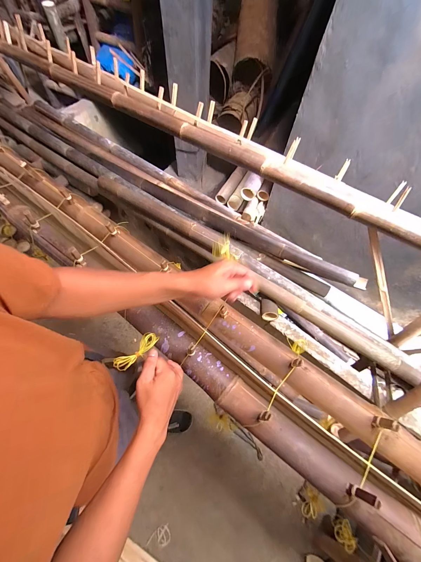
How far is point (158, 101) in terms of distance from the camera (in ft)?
3.029

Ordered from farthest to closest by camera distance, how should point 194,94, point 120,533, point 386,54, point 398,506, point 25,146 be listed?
point 25,146 → point 194,94 → point 386,54 → point 398,506 → point 120,533

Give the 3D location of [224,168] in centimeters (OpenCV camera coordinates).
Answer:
(13.1, -108.7, 224.4)

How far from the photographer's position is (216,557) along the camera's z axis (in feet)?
3.431

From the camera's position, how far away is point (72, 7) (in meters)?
1.684

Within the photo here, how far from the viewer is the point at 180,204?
1356 mm

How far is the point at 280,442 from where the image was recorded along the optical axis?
44.0 cm

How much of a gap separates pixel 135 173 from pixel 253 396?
5.193 feet

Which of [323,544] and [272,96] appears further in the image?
[272,96]

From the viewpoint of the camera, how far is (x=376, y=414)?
1.522ft

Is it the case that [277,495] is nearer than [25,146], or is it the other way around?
[277,495]

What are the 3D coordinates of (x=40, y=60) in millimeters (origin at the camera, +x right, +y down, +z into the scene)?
(-835, -1081, 1135)

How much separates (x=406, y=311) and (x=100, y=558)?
4.994 ft

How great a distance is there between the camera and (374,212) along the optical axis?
2.323 ft

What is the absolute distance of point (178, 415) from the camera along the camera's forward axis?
4.027ft

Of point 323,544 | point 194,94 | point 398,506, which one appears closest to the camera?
point 398,506

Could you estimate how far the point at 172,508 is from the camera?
3.707 ft

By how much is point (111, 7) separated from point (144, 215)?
170.2cm

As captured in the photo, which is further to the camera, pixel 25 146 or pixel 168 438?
pixel 25 146

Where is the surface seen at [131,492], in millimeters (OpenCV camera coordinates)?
(-116, 311, 340)

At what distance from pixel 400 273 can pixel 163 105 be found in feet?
4.258

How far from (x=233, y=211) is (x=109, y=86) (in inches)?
32.36

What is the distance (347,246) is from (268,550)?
149.6 cm
